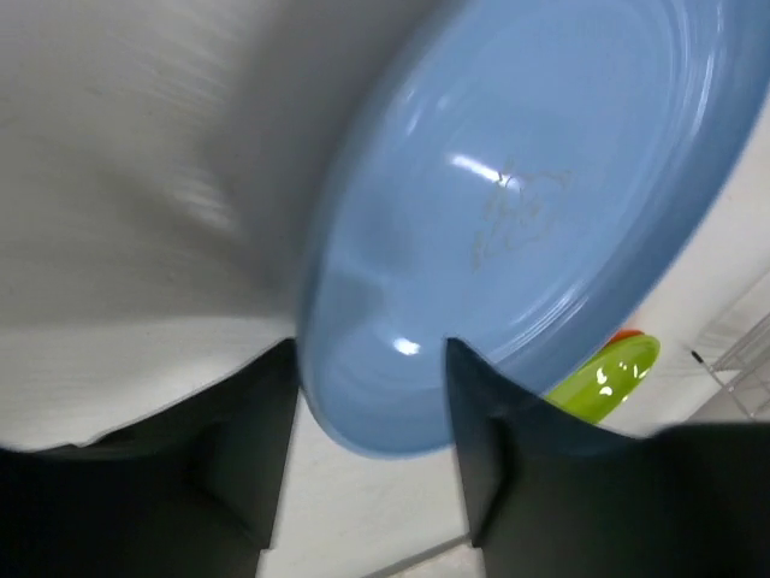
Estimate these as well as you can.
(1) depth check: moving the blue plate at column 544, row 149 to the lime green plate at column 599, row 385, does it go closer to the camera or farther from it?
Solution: Farther
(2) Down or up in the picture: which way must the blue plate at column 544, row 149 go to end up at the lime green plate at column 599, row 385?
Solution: Down
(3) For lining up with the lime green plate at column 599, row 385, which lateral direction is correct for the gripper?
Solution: Right
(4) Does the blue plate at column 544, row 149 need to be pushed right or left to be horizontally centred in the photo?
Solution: Left
